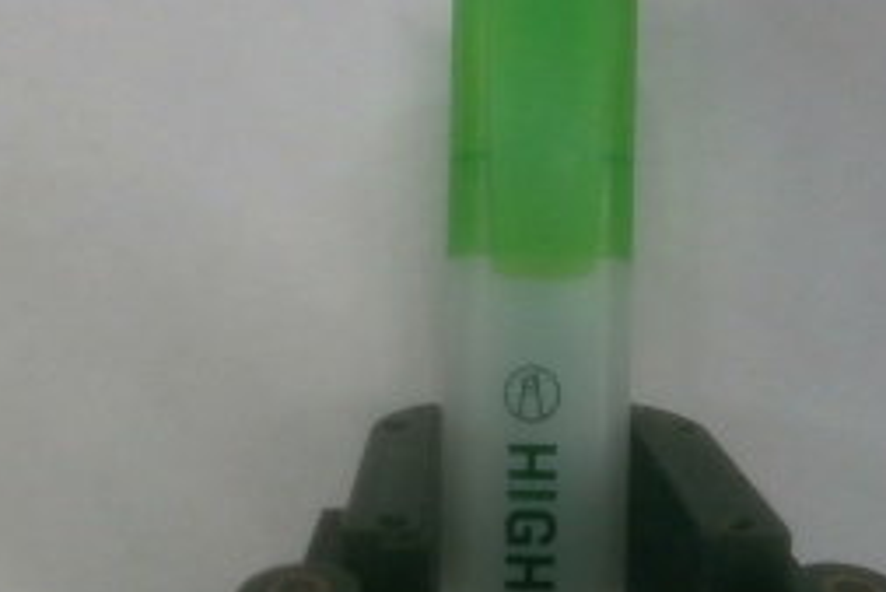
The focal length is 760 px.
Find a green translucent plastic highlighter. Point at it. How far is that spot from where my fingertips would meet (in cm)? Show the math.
Where the fingertips would meet: pixel (521, 457), depth ≈ 11.2 cm
Green translucent plastic highlighter: pixel (541, 43), depth ≈ 8.2 cm
Forward = object depth − fingertip depth = 8.2 − 11.2 = -3.0 cm
Right of the fingertips ≈ 0.0 cm
Down from the fingertips ≈ -4.7 cm
Total distance = √(forward² + right² + down²) = √((-3.0)² + 0.0² + (-4.7)²) = 5.6 cm
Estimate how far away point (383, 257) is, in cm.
12.3
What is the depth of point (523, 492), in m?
0.085
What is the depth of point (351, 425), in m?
0.124
